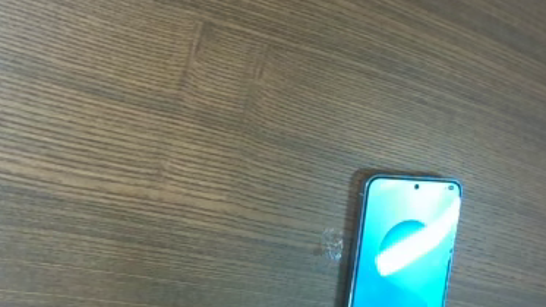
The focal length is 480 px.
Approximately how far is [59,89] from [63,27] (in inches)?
1.14

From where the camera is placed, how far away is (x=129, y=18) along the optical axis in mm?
225

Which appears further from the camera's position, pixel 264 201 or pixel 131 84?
pixel 264 201

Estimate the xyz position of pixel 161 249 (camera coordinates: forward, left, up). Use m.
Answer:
(0.242, 0.058, -0.050)

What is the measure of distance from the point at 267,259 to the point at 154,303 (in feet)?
0.216

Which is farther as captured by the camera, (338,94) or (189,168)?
(338,94)

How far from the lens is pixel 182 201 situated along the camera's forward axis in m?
0.244

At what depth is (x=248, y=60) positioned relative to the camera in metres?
0.250

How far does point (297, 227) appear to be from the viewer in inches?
10.69

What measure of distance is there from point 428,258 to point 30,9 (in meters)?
0.259

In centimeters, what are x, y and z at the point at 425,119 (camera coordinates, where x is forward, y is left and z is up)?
(29.9, -9.3, 2.1)

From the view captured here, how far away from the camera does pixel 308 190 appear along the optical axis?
272 mm

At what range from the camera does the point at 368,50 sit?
0.278 meters

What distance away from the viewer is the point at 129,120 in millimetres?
229

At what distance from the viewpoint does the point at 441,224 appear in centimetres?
30.0

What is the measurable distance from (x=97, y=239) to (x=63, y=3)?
11.3 cm

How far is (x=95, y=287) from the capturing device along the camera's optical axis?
0.230 m

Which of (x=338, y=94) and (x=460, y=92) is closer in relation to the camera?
(x=338, y=94)

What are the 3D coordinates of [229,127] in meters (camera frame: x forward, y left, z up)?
(0.250, 0.023, 0.013)

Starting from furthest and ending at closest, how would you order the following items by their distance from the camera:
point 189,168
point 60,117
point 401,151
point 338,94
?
point 401,151, point 338,94, point 189,168, point 60,117

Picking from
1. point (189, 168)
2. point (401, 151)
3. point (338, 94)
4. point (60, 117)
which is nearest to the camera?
point (60, 117)

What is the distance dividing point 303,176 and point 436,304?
126 millimetres

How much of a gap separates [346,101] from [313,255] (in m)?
0.091
